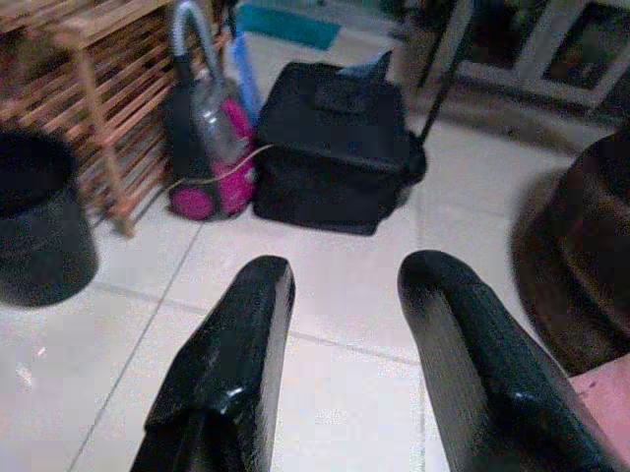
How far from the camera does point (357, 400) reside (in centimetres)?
77.2

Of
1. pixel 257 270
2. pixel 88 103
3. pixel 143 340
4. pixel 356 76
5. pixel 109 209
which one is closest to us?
pixel 257 270

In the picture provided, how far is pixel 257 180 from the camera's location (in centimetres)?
98.4

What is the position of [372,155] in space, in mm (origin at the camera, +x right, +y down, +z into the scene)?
(126, -182, 922)

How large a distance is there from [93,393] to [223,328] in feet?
2.513

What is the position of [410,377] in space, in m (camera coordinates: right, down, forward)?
(0.193, 0.293, 0.830)

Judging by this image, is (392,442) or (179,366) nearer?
(179,366)

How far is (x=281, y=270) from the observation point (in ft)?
0.288

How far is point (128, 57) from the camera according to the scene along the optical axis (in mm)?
832

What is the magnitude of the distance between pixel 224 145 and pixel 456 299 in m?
0.855

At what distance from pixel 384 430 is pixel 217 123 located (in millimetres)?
697

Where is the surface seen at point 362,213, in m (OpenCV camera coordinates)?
(0.112, -0.053, 1.005)

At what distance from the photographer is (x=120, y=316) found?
784 mm

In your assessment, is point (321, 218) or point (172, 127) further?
point (321, 218)

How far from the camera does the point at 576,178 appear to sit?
35.73 inches

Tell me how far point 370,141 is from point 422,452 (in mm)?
674

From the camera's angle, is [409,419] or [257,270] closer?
[257,270]

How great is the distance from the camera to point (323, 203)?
980mm

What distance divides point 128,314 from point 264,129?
0.481m

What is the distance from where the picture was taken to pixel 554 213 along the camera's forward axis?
93.4cm

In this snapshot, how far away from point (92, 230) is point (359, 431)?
0.653 metres

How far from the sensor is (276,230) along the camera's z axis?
3.299 ft

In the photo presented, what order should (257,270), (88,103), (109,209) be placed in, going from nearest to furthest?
(257,270), (88,103), (109,209)
